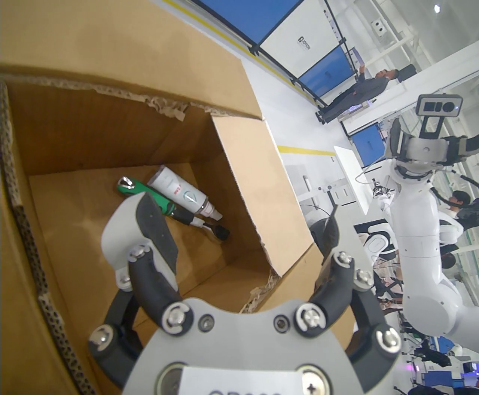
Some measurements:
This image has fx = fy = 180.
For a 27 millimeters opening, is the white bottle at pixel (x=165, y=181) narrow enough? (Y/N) N
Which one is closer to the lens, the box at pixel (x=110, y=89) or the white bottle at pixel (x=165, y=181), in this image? the box
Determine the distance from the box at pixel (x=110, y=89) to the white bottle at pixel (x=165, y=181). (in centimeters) 14.7 centimeters
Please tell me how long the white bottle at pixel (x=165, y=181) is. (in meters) 0.140 meters
